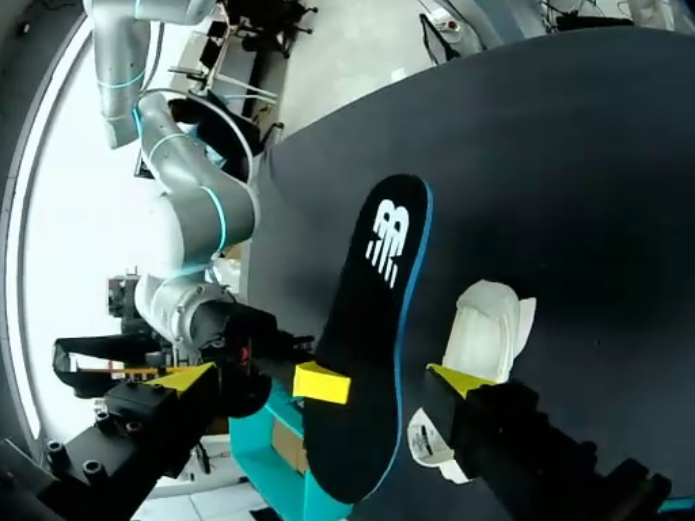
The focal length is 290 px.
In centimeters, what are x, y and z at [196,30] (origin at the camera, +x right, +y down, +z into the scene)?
(-186.3, -299.4, 240.6)

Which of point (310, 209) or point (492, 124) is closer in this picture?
point (492, 124)

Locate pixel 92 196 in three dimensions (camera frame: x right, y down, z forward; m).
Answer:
(-2.508, -0.655, 1.961)

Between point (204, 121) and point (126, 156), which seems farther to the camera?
point (126, 156)

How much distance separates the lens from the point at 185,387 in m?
0.083

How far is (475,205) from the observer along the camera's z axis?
1.240 feet

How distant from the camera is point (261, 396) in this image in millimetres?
258

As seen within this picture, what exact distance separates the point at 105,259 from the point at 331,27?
314.6 cm

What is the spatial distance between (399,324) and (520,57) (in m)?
0.448

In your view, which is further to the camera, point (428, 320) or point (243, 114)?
point (243, 114)

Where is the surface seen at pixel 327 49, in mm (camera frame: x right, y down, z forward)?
(-132, -1866, 2036)

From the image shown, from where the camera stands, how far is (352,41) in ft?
5.890

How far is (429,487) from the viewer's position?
0.365m

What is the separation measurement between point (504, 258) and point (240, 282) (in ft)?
2.790

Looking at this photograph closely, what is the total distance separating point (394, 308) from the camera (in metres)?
0.176

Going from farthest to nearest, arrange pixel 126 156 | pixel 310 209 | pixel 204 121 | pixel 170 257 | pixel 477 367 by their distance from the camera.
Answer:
pixel 126 156 > pixel 204 121 > pixel 310 209 > pixel 170 257 > pixel 477 367

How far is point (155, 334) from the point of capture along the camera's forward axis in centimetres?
211.9

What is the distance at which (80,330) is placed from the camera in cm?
188.0

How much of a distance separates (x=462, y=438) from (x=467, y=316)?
9.96 inches

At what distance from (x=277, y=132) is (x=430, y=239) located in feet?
8.344

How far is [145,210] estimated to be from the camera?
93.63 inches

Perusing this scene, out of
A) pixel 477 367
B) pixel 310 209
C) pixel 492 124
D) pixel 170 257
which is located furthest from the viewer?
pixel 310 209

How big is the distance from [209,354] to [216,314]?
0.069 m
